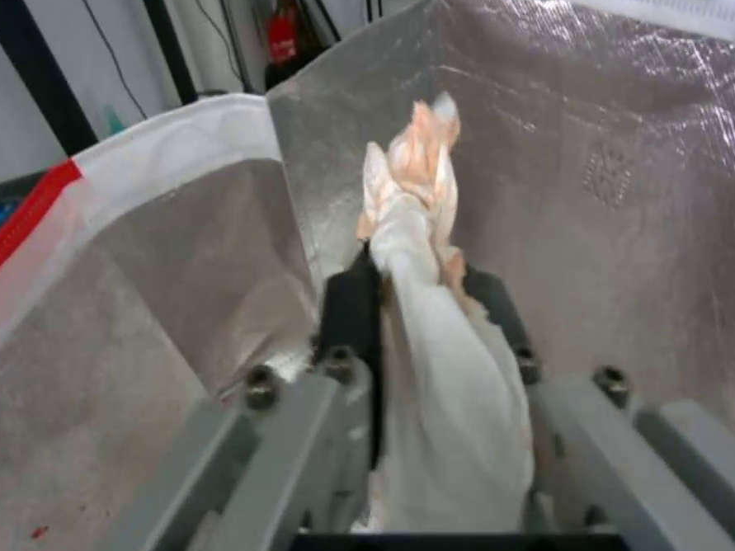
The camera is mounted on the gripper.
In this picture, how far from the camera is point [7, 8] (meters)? 0.601
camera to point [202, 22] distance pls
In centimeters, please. 150.1
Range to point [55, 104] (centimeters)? 68.5
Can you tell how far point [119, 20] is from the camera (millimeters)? 1019
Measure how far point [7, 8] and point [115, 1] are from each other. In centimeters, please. 47.6
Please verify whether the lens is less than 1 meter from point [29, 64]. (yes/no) Yes.
